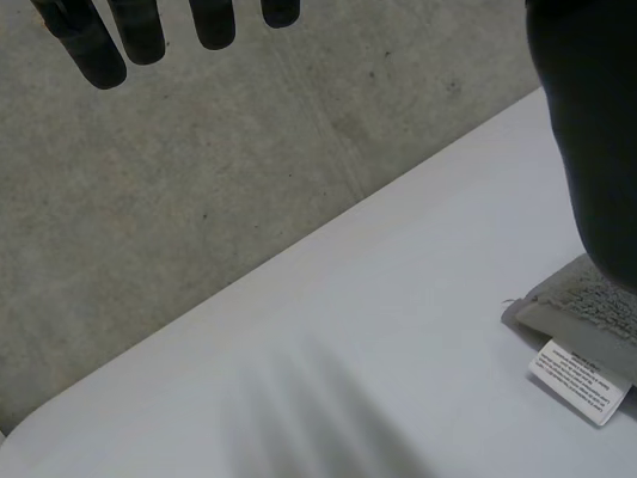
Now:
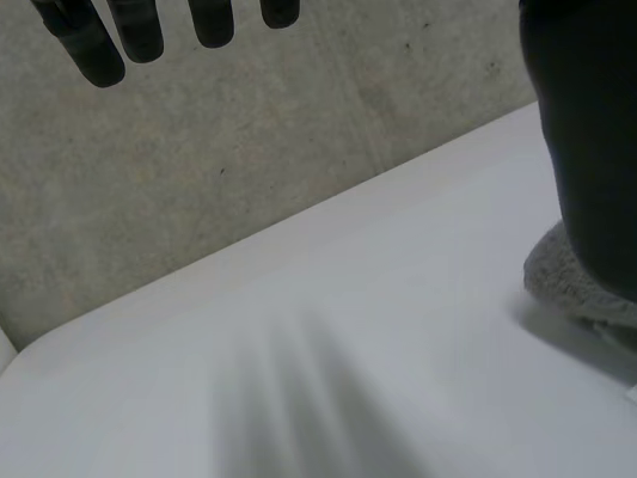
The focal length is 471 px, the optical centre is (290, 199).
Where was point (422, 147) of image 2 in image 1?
[398, 170]
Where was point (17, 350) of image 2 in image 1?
[4, 434]
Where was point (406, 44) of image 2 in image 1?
[371, 73]
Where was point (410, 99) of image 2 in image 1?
[381, 125]
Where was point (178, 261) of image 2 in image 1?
[169, 313]
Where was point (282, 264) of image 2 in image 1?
[283, 304]
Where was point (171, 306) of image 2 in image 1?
[172, 362]
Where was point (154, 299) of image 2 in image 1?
[151, 357]
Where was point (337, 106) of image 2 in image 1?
[312, 140]
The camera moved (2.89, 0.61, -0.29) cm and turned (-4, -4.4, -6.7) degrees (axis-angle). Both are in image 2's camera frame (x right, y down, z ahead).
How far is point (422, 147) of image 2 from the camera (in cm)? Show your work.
Same point in image 1: (398, 170)
Lens distortion: small
Without the rotation = (398, 170) rotated by (4, 4.4, 6.7) degrees = (442, 151)
Shift in x = 442 - 422 = 20 px
Pixels from centre = 442 - 290 = 152 px
Depth = (focal length * move right - pixels from centre * move ahead) / shift = (471 * 2.89 - 152 * (-0.29)) / 20 = (1361.19 - (-44.08)) / 20 = 1405.27 / 20 = 70.3 cm
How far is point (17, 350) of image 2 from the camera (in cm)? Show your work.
Same point in image 1: (4, 434)
Lens distortion: small
Without the rotation = (4, 434) rotated by (4, 4.4, 6.7) degrees = (37, 355)
Shift in x = 37 - 17 = 20 px
Pixels from centre = 37 - 290 = -253 px
Depth = (focal length * move right - pixels from centre * move ahead) / shift = (471 * 2.89 - (-253) * (-0.29)) / 20 = (1361.19 - 73.37) / 20 = 1287.82 / 20 = 64.4 cm
